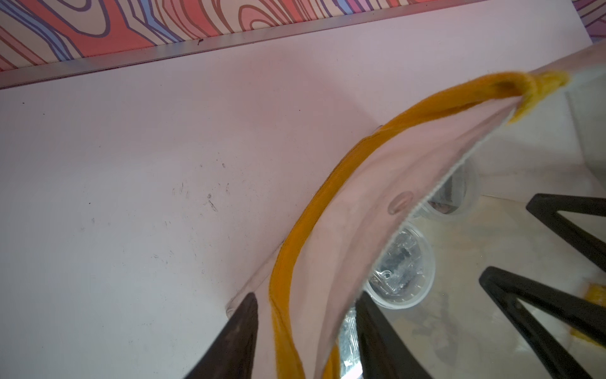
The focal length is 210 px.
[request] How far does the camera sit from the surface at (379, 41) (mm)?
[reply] Approximately 370 mm.
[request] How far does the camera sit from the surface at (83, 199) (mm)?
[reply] Approximately 265 mm.
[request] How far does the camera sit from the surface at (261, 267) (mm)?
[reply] Approximately 279 mm.
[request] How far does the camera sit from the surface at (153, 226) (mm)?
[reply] Approximately 271 mm.
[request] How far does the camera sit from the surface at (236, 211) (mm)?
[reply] Approximately 287 mm.
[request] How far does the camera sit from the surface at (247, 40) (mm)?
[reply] Approximately 347 mm.
